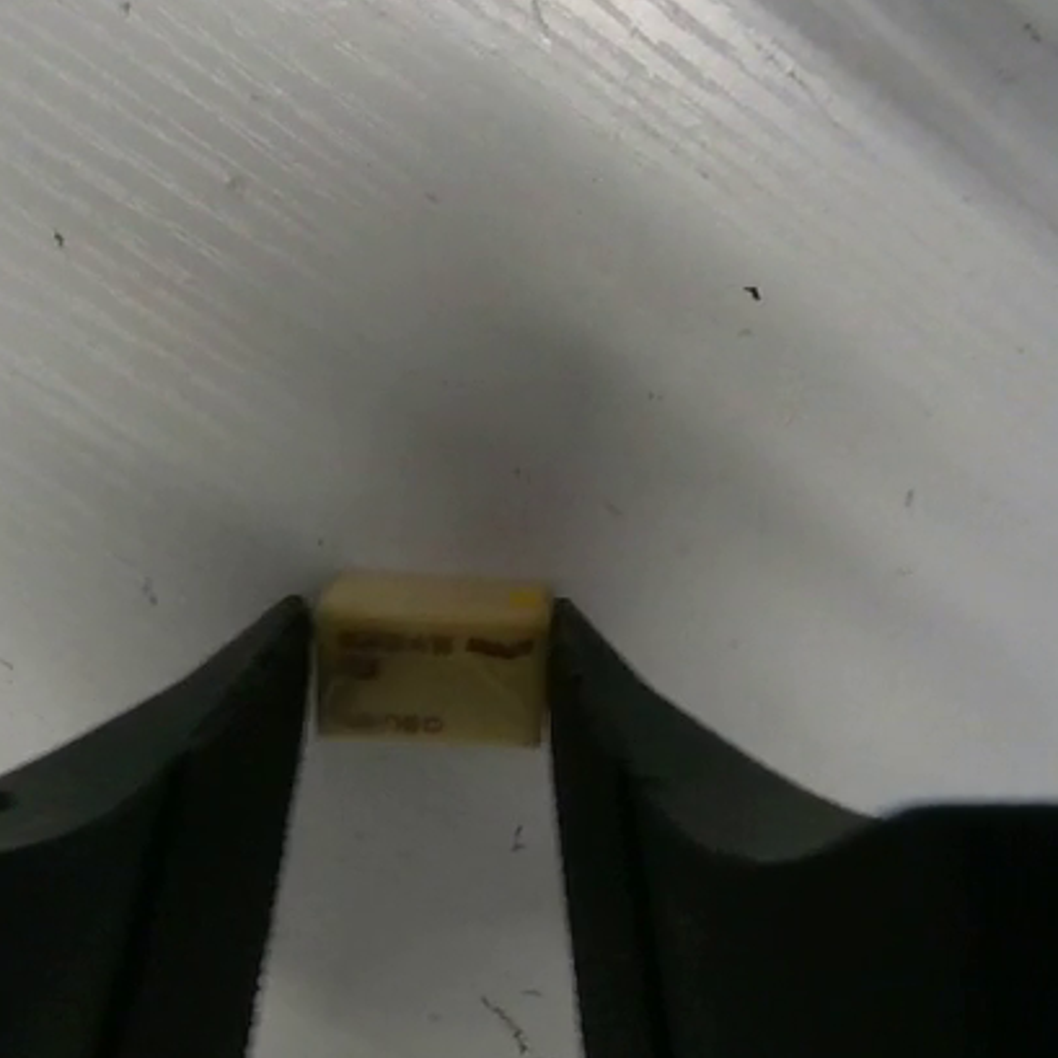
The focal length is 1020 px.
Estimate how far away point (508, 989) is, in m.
0.178
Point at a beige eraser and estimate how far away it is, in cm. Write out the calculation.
Pixel: (425, 655)
Endpoints: (426, 738), (435, 578)
Size in pixels = √((435 - 426)² + (738 - 578)²) = 160 px
Real size ≈ 2.2 cm
Depth = focal length · real size / size in pixels = 1020 · 2.2 / 160 = 14.0 cm
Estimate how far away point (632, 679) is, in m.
0.112
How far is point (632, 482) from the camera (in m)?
0.141
